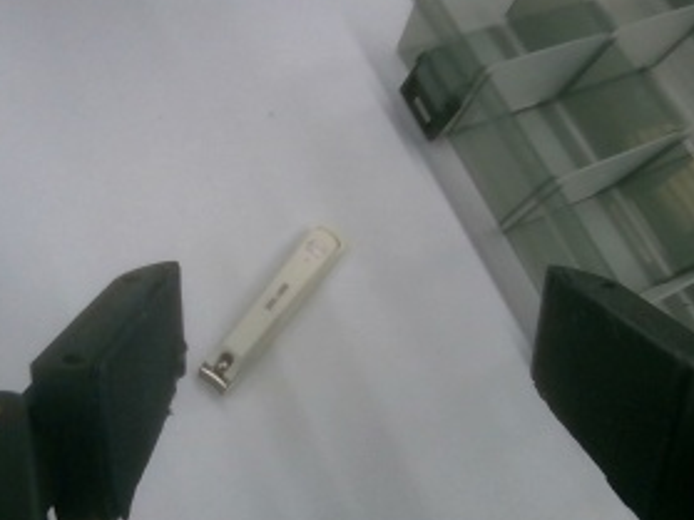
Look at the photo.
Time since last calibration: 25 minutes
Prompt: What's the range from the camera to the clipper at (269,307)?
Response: 177 mm

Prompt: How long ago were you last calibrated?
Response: I was last calibrated 25 minutes ago.

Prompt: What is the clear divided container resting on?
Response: The clear divided container is resting on a white surface.

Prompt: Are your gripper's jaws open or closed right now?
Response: My gripper is open, with its two jaws spread apart.

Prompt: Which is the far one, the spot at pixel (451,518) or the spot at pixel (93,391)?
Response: the spot at pixel (451,518)

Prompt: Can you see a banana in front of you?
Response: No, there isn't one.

